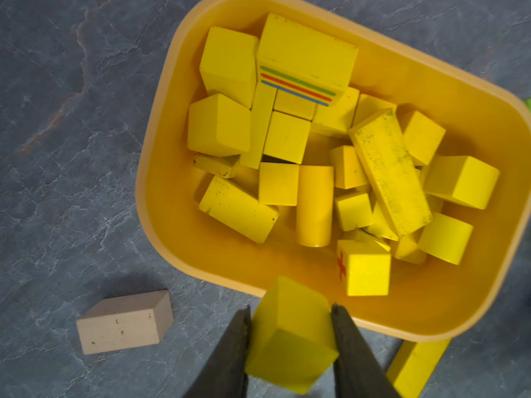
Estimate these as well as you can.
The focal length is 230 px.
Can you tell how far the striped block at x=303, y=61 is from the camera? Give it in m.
0.135 metres.

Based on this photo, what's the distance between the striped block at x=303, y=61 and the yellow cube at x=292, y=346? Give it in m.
0.136 metres.

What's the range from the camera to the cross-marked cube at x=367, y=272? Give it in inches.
6.0 inches.

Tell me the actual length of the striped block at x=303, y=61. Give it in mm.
57 millimetres.

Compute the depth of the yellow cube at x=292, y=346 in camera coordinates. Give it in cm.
7.3 centimetres.

